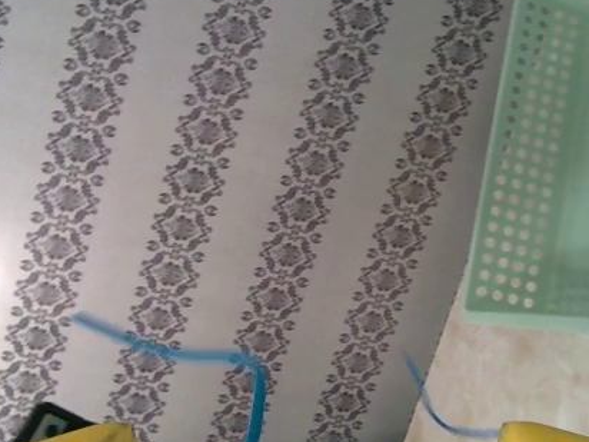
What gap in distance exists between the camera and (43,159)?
2.148 ft

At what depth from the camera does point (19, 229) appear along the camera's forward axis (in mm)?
666

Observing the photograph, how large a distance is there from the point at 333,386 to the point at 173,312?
0.773 ft

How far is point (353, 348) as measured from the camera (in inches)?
29.32

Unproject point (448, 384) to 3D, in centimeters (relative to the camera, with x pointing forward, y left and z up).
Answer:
(63.7, -17.7, -18.8)

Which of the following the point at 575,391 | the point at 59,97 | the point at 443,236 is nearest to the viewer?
the point at 575,391

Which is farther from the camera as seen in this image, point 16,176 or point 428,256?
point 428,256

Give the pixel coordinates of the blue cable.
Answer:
(252, 434)

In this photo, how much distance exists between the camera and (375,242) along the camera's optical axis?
72.1 centimetres

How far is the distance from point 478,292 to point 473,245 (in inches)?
1.64

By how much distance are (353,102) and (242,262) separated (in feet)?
0.786

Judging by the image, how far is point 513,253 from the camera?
1.623 ft

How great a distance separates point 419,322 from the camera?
749 mm

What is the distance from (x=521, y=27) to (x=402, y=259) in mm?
317

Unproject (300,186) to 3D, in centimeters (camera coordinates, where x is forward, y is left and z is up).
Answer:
(69.6, -0.9, 4.2)

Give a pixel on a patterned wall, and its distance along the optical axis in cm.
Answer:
(73,102), 64.7 cm

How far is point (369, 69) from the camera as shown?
679mm

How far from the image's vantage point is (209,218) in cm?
69.0

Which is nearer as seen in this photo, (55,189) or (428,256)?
(55,189)
